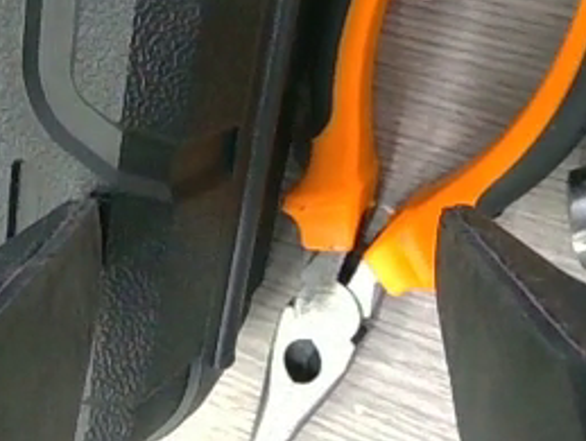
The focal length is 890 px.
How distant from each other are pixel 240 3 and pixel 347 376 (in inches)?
4.45

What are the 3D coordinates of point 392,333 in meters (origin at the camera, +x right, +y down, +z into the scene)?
(0.023, 0.026, 0.213)

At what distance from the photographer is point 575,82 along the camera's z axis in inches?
6.23

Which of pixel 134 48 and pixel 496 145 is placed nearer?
pixel 134 48

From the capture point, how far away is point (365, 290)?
194 millimetres

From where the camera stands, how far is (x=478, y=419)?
12.0 cm

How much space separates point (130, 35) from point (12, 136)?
1.23 inches

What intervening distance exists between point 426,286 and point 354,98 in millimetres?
41

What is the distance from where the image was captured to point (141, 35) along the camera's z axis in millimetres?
134

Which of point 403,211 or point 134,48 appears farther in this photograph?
point 403,211

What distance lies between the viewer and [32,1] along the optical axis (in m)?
0.14

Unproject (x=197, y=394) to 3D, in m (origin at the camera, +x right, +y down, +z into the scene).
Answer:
(-0.018, 0.033, 0.177)

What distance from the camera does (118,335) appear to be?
0.16 m

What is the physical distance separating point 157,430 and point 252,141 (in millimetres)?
60

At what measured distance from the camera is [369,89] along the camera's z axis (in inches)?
7.09

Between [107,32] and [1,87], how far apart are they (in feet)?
0.08

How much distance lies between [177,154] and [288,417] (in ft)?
0.30

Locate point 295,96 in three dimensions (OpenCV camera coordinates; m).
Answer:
(0.000, -0.025, 0.174)

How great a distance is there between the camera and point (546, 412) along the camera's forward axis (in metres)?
0.09

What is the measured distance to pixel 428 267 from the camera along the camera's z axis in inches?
7.11
